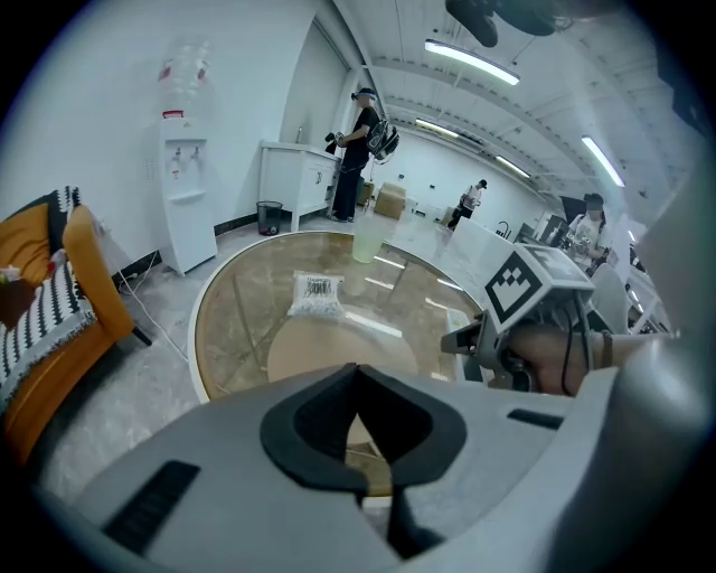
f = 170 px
For this image, determine the depth of the surface at <489, 245>. Roughly 2.2 m from the viewpoint.
Depth estimate for the surface at <462, 252>, please. Depth: 2.8 m.
Report the point-to-point distance between the surface at <462, 252> and the surface at <489, 245>. Looks like 0.7 m.
Which has the larger depth value, the surface at <247, 151> or the surface at <330, 199>? The surface at <330, 199>.
How much more distant from the viewpoint is the surface at <300, 221> than the surface at <472, 300>? Estimated 1.5 m.
Are the camera and the surface at <471, 274> separated by more than 1 m? yes
